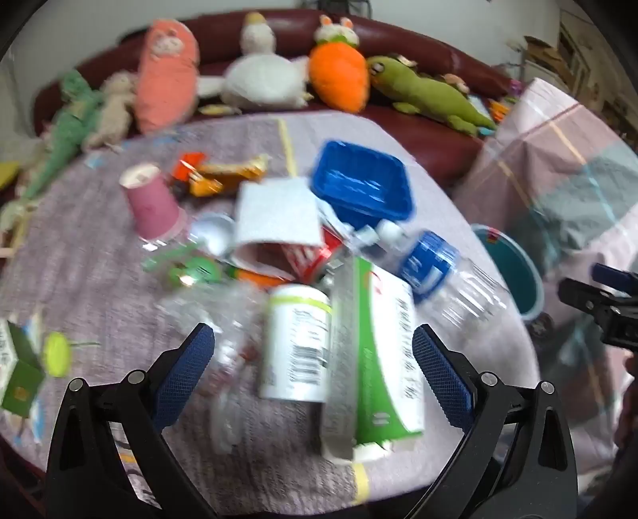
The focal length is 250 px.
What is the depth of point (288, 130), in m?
0.455
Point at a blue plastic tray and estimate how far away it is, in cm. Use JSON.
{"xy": [363, 184], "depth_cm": 34.8}
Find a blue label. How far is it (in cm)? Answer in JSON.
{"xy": [443, 276], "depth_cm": 19.7}
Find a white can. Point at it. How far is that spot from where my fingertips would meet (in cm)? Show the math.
Where the fingertips would meet: pixel (312, 323), depth ≈ 13.1 cm
White can: pixel (297, 343), depth ≈ 15.5 cm
Forward = object depth − fingertip depth = 15.5 − 13.1 = 2.4 cm
Right of the fingertips ≈ -1.0 cm
Down from the fingertips ≈ 2.1 cm
Straight-line distance = √(forward² + right² + down²) = √(2.4² + (-1.0)² + 2.1²) = 3.3 cm
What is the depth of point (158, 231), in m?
0.254
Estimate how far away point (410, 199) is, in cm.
26.0
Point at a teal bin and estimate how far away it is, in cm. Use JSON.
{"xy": [514, 272], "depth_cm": 41.4}
